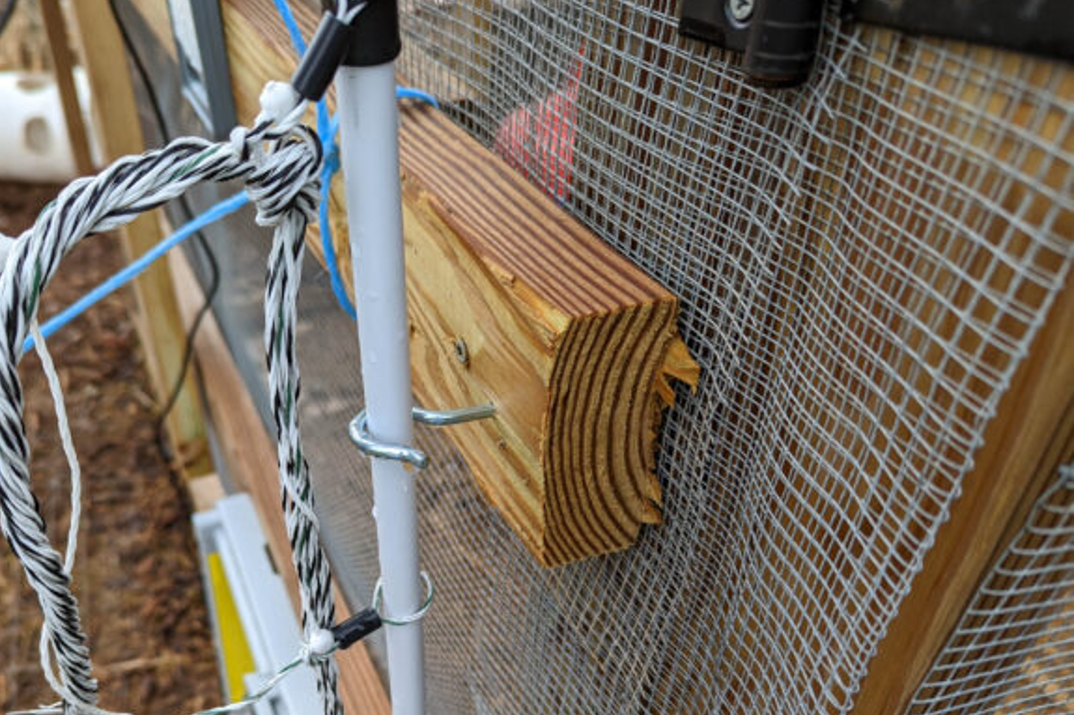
(1) what is distance between the wire knot @ (x=286, y=178) and the black plastic fitting @ (x=322, y=58)
(A) 2.5 cm (B) 10.4 cm (C) 5.1 cm
Solution: (C)
(2) what is distance between the spot at pixel (x=178, y=646) and the end grain wood block @ (x=537, y=346)
(A) 186.1 cm (B) 121.1 cm (C) 51.3 cm (D) 78.9 cm
Solution: (B)
(3) what is distance between the spot at pixel (x=546, y=480) and the spot at pixel (x=1018, y=708)
(A) 11.0 cm (B) 16.7 cm
Solution: (B)
(4) Is the black plastic fitting @ (x=322, y=58) less than 27 cm away from where the picture was taken?
(A) No (B) Yes
Solution: (A)
(5) The spot at pixel (x=833, y=226) vs the end grain wood block @ (x=537, y=346), which is nearer the lens?
(A) the end grain wood block @ (x=537, y=346) (B) the spot at pixel (x=833, y=226)
Solution: (B)
(6) Depth check: which is nearer the camera, the spot at pixel (x=178, y=646) or the spot at pixel (x=546, y=480)?
(A) the spot at pixel (x=178, y=646) (B) the spot at pixel (x=546, y=480)
Solution: (B)
(7) So how far away from us is the wire knot @ (x=286, y=178) in this picture?
(A) 40.9 cm (B) 19.5 cm
Solution: (A)
